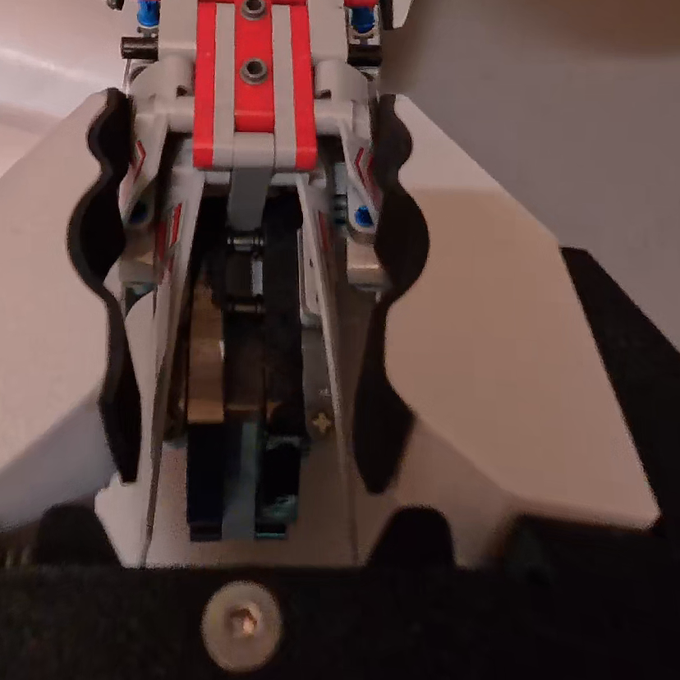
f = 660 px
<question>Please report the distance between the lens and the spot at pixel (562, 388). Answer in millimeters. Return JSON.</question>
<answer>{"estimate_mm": 81}</answer>
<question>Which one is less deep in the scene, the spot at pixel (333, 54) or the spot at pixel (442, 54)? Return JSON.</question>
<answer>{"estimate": "spot at pixel (333, 54)"}</answer>
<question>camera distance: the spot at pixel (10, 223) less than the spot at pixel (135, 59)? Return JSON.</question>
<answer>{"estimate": true}</answer>
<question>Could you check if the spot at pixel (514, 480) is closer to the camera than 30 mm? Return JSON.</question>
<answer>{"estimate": false}</answer>
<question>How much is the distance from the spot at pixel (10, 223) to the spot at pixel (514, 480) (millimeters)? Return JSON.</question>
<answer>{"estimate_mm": 72}</answer>
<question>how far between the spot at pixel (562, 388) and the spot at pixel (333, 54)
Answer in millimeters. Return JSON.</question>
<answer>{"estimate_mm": 85}</answer>
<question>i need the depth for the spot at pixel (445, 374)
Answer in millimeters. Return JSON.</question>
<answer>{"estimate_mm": 81}</answer>
